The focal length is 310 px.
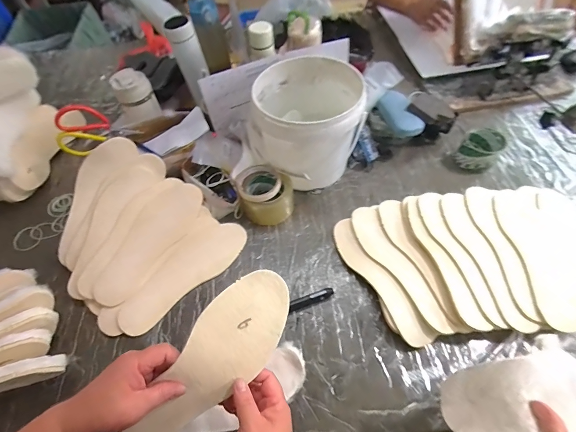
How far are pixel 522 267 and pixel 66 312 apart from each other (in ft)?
2.585

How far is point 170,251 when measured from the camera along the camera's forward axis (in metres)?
0.609

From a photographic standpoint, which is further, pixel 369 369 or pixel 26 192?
pixel 26 192

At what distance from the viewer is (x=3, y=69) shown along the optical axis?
613 millimetres

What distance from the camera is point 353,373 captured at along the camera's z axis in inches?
19.07

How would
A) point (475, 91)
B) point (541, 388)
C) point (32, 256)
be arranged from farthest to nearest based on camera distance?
point (475, 91)
point (32, 256)
point (541, 388)

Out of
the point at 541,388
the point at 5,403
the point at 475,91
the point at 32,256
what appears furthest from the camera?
the point at 475,91

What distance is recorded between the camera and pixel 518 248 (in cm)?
53.6

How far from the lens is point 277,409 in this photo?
340mm

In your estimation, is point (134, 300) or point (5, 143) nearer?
point (134, 300)

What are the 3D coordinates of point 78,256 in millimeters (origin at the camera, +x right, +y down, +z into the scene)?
(-403, 79, 591)

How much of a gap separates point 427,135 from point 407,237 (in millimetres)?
317

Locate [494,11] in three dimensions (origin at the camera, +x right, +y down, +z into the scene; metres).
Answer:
(0.488, -0.484, 0.766)

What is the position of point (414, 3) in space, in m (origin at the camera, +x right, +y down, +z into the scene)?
(0.370, -0.625, 0.944)

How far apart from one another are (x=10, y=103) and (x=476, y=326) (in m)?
0.986

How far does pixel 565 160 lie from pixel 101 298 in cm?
98.0

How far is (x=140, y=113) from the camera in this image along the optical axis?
0.832 metres

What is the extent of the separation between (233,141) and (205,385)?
0.538 m

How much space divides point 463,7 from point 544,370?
29.92 inches

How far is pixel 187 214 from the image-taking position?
637mm

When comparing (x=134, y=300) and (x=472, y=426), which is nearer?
(x=472, y=426)

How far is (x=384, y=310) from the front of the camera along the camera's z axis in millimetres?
522

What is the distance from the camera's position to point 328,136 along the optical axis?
1.859 ft
